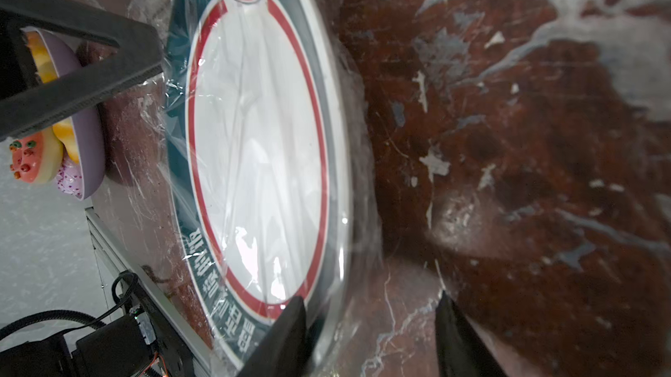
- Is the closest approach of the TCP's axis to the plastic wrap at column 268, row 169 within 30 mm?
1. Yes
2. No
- 2
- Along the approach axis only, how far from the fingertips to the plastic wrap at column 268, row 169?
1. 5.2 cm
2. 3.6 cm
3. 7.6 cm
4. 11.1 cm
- 1
